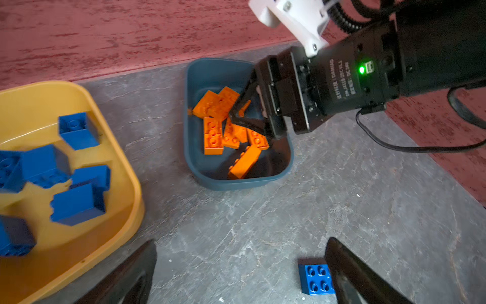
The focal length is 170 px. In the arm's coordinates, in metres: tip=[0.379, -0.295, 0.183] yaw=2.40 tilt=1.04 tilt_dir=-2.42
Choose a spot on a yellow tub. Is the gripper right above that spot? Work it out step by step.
Yellow tub: pixel (69, 249)
Spot straight below the gripper: (216, 260)
Offset right in the image: about -0.179 m
Offset up in the image: about 0.011 m
Image right, in the arm's axes = (cos(yaw), sin(yaw)) = (cos(2.40), sin(2.40)) = (-0.737, 0.675)
Image up, in the arm's axes = (-sin(yaw), cos(yaw)) = (-0.675, -0.737)
Move = offset right * image right + offset up * image up = -0.179 * (-0.737, 0.675) + 0.011 * (-0.675, -0.737) = (0.124, -0.129) m
New position = tip + move = (0.379, -0.295) + (0.124, -0.129) = (0.503, -0.424) m
Distance to move = sqrt(0.124^2 + (-0.129)^2) = 0.179 m
Lined up (within 0.02 m)? 0.179 >= 0.02, so no
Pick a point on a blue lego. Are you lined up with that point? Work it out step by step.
Blue lego: pixel (78, 132)
Spot straight below the gripper: (216, 260)
Offset right in the image: about -0.206 m
Offset up in the image: about 0.142 m
Image right, in the arm's axes = (cos(yaw), sin(yaw)) = (cos(2.40), sin(2.40)) = (-0.737, 0.675)
Image up, in the arm's axes = (-sin(yaw), cos(yaw)) = (-0.675, -0.737)
Move = offset right * image right + offset up * image up = -0.206 * (-0.737, 0.675) + 0.142 * (-0.675, -0.737) = (0.056, -0.244) m
New position = tip + move = (0.379, -0.295) + (0.056, -0.244) = (0.435, -0.539) m
Distance to move = sqrt(0.056^2 + (-0.244)^2) = 0.250 m
Lined up (within 0.02 m)? 0.250 >= 0.02, so no
